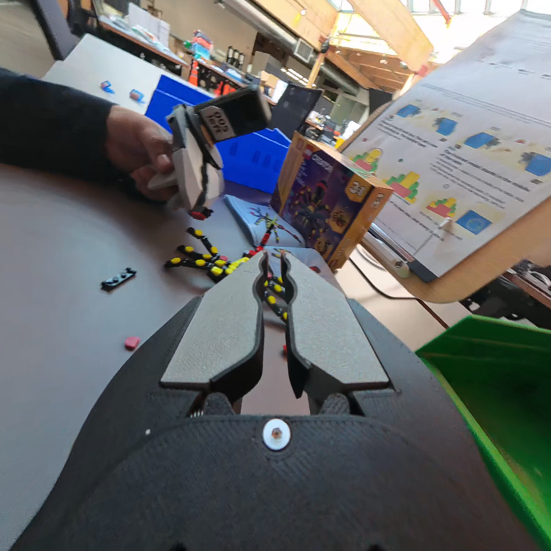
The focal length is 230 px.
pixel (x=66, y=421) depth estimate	123 mm
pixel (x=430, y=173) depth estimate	351 mm
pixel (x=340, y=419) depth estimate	52 mm
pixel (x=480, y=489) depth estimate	46 mm
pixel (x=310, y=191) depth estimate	371 mm
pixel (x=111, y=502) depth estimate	41 mm
